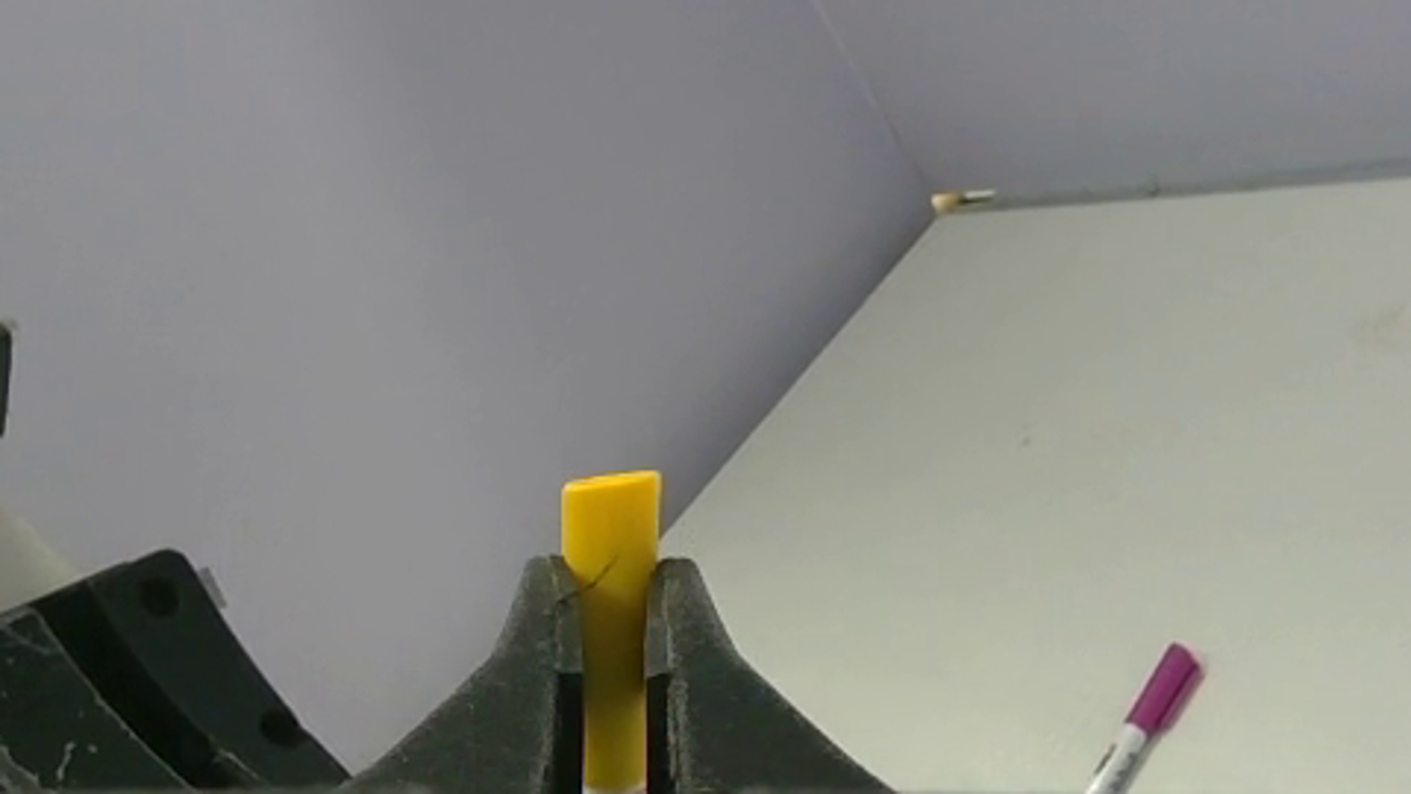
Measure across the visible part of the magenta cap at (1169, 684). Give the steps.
True size ≈ 3.7 cm
Edge pixels: (1143, 728), (1189, 653)
Size in pixels = √((1189 − 1143)² + (728 − 653)²) = 88 px
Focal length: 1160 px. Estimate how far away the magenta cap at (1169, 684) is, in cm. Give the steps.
Depth = focal length × true size / size in pixels = 1160 × 3.7 / 88 = 48.8 cm
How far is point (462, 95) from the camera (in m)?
0.725
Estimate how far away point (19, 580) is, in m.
0.203
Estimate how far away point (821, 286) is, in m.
0.891
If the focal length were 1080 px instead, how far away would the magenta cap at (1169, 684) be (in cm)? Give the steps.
Depth = focal length × true size / size in pixels = 1080 × 3.7 / 88 = 45.4 cm
